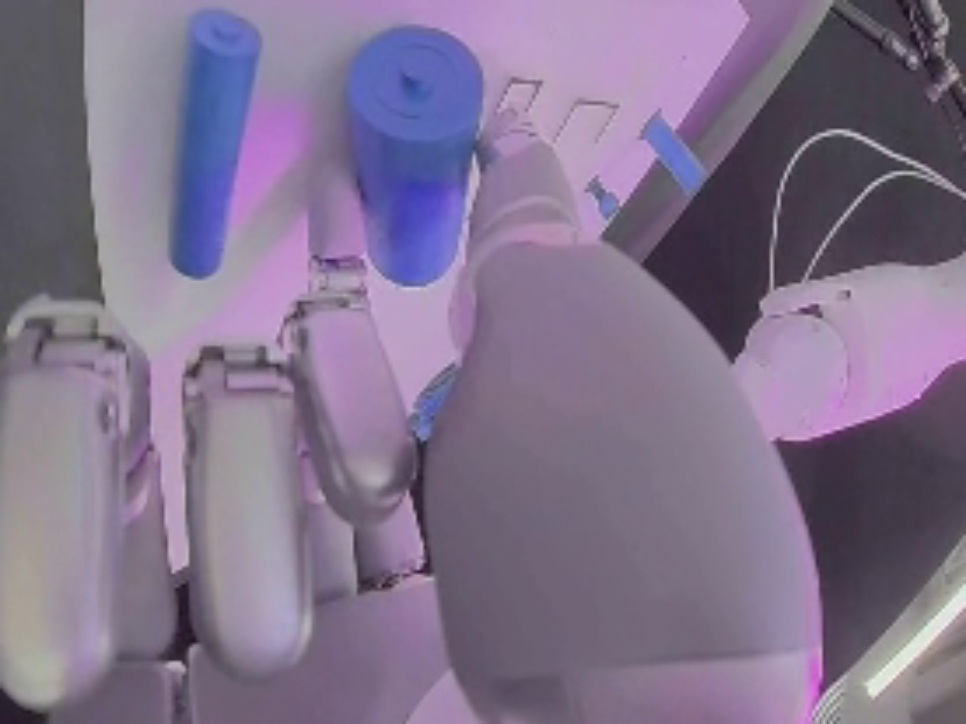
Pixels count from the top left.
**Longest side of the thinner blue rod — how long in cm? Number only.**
5.0

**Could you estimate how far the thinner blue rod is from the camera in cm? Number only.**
8.5

